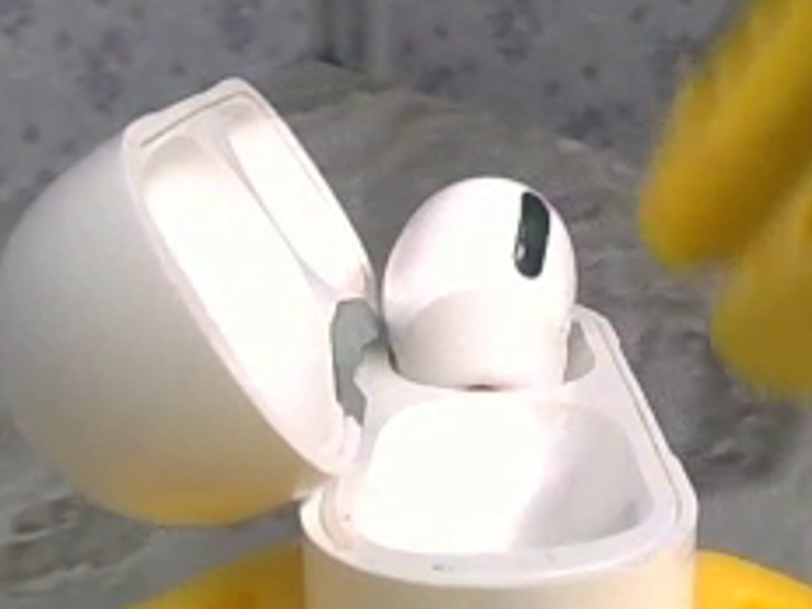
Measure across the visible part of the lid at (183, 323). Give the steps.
True size: about 2.0 cm
Endpoints: (85, 159), (289, 498)
Apparent size = sqrt((289 - 85)^2 + (498 - 159)^2) = 396 px
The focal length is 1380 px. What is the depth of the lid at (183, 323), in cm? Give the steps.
Distance from the camera = focal length * true size / apparent size = 1380 * 2.0 / 396 = 7.0 cm
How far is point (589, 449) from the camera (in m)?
0.076
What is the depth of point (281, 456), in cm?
6.7
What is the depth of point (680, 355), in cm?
61.4
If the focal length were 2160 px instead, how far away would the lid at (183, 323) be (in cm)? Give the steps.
Distance from the camera = focal length * true size / apparent size = 2160 * 2.0 / 396 = 10.9 cm
